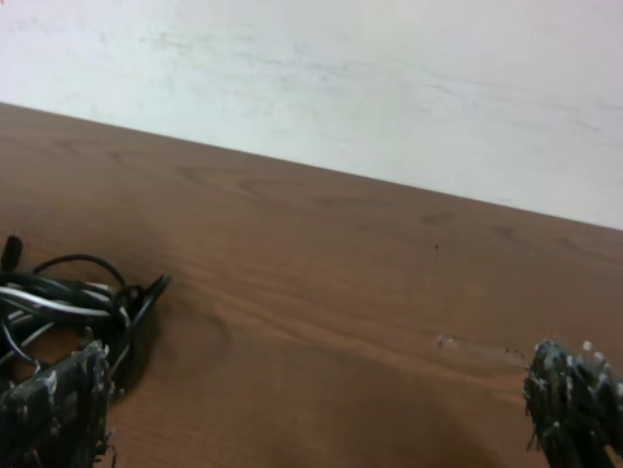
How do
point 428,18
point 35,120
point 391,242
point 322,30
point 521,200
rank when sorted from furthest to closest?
1. point 35,120
2. point 521,200
3. point 322,30
4. point 428,18
5. point 391,242

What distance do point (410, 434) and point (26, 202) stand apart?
44.8 centimetres

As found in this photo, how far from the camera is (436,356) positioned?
33.1cm

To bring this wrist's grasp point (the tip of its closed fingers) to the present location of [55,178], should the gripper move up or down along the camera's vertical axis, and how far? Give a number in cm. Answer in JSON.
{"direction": "up", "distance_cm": 10.1}

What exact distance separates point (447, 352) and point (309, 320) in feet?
0.369

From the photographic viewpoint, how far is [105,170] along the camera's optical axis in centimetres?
53.5

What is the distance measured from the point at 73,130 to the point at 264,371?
0.536 meters

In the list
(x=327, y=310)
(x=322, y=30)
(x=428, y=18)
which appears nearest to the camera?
(x=327, y=310)

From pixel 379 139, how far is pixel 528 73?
0.648ft

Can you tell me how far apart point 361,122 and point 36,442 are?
0.560 metres

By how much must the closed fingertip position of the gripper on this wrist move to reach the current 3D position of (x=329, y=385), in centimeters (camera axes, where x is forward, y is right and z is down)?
(20.0, 1.3, 7.1)

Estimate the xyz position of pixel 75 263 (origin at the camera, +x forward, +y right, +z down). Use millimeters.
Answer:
(376, -212, 26)

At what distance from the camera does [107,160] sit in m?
0.561

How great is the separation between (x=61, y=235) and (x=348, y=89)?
0.388 meters

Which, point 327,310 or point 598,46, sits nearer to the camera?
point 327,310

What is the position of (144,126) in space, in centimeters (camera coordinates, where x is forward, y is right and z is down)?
(67.0, -26.7, -17.1)

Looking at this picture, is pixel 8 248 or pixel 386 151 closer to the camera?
pixel 8 248

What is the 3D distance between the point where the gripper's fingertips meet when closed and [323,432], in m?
0.192

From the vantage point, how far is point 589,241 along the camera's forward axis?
20.87 inches

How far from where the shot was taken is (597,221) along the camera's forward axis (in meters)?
0.569

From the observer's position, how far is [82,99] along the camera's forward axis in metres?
0.677

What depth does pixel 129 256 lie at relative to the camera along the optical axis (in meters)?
0.392

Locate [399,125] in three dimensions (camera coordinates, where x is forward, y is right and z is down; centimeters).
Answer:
(57.4, 12.0, -14.8)

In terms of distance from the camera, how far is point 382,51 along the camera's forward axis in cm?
53.7

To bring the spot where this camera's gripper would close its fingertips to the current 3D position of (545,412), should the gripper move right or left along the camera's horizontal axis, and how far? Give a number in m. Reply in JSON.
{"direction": "right", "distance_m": 0.049}

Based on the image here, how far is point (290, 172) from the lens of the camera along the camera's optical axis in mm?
595
